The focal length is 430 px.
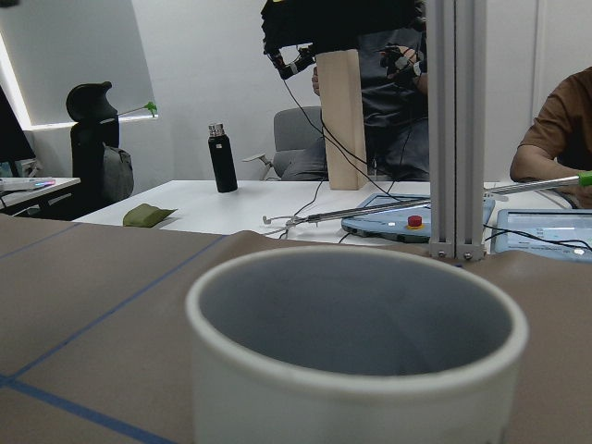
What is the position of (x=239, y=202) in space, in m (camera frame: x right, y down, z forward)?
(-0.178, -0.057, 1.309)

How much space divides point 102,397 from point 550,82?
91.89 inches

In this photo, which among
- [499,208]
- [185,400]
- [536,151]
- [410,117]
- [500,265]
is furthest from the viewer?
[410,117]

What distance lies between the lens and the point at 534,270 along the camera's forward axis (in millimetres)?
522

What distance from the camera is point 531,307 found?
457 millimetres

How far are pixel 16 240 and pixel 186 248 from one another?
436 mm

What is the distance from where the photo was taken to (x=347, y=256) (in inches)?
8.06

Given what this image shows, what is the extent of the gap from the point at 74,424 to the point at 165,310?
0.185m

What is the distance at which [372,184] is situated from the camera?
1.303m

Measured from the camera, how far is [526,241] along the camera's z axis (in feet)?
2.477

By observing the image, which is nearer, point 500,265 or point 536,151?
point 500,265

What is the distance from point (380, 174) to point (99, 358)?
122.6 centimetres

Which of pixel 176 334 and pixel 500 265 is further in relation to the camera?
pixel 500 265

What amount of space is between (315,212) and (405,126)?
0.614 m

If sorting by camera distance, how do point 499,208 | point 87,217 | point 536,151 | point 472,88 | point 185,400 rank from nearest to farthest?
point 185,400
point 472,88
point 499,208
point 536,151
point 87,217

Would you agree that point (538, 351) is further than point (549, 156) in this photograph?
No

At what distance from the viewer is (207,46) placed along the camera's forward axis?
2.772 m

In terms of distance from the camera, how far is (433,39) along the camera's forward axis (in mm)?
482

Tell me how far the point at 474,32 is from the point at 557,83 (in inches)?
77.41

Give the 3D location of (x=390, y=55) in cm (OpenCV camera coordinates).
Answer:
(27.5, -48.4, 125.7)

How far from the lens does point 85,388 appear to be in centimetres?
42.4

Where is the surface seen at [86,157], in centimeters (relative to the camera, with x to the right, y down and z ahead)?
(-113.6, -33.9, 230.6)

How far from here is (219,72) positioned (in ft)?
9.193
